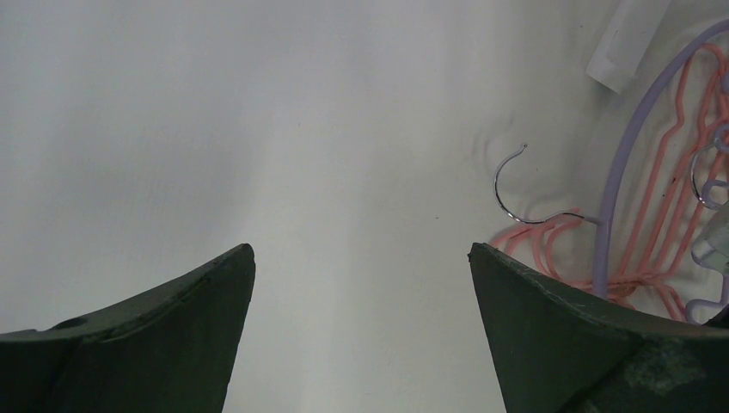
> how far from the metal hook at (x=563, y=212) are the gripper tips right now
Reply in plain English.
Distance is 210 mm.
